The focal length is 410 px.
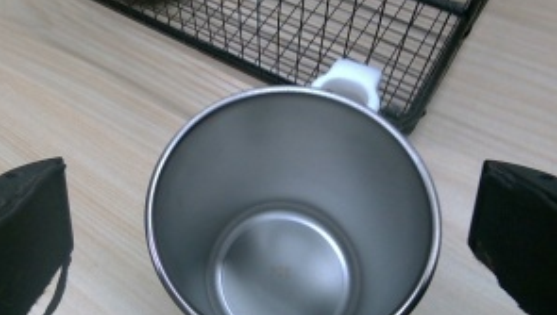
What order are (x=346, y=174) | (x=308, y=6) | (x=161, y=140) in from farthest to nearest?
(x=308, y=6) > (x=161, y=140) > (x=346, y=174)

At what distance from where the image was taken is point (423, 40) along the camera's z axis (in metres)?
0.288

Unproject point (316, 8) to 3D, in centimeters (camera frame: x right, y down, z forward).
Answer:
(2.8, -11.1, 30.7)

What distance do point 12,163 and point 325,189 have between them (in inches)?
7.89

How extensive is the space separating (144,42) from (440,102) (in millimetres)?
209

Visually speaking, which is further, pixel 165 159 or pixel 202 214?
pixel 202 214

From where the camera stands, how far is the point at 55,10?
1.014 feet

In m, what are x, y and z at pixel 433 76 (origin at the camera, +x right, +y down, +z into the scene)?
(0.074, -0.040, 0.207)

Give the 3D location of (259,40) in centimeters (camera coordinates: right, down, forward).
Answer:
(-1.4, -8.4, 29.1)

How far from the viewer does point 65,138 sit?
0.251m

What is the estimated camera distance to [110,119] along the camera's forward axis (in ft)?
0.849

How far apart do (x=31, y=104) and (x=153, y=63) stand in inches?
3.51

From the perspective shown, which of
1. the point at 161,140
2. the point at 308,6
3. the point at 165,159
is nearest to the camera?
the point at 165,159

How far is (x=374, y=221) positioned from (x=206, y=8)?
222 millimetres

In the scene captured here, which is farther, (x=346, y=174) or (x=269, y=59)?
(x=269, y=59)

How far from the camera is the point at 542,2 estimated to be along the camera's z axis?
12.57 inches

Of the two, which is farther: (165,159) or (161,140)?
(161,140)

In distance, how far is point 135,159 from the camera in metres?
0.245

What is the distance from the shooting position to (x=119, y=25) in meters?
0.301

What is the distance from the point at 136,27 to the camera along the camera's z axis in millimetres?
300

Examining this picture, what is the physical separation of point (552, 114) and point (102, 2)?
323 millimetres

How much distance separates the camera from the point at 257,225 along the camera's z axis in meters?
0.176

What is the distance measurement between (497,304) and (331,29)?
7.77 inches
